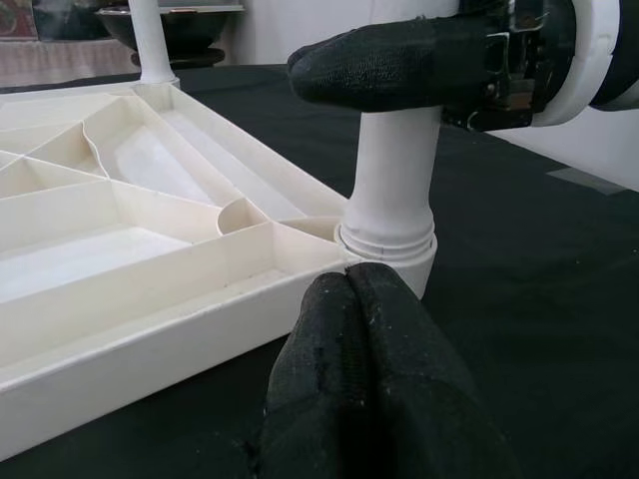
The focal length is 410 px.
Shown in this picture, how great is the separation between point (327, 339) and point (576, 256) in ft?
0.973

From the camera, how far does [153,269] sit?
0.204 meters

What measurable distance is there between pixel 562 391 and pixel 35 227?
1.030 ft

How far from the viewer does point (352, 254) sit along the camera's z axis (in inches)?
8.63

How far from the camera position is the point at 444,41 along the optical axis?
140mm

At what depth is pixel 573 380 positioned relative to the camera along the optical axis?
0.669 ft

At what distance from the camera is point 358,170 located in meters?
0.211

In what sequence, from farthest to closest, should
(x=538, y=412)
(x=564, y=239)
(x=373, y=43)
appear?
1. (x=564, y=239)
2. (x=538, y=412)
3. (x=373, y=43)

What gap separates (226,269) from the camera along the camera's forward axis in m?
0.226

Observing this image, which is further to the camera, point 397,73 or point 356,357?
point 397,73

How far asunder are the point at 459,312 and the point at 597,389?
0.247ft

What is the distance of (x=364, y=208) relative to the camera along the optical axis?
0.214 m

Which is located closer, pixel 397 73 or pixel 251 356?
pixel 397 73

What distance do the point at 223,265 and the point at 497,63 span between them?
161 mm

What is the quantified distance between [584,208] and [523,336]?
20.7 centimetres

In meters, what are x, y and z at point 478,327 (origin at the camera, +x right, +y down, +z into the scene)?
(0.089, 0.051, 0.234)

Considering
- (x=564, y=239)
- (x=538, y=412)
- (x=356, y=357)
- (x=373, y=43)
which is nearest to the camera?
(x=356, y=357)

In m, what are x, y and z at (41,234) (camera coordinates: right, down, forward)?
(-0.179, -0.003, 0.258)

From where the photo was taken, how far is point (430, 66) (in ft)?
0.464

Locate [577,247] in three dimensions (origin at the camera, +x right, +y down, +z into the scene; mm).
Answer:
(193, 7, 309)

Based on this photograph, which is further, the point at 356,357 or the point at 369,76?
the point at 369,76

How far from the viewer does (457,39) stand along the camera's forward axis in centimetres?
14.1

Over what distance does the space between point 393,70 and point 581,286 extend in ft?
0.699
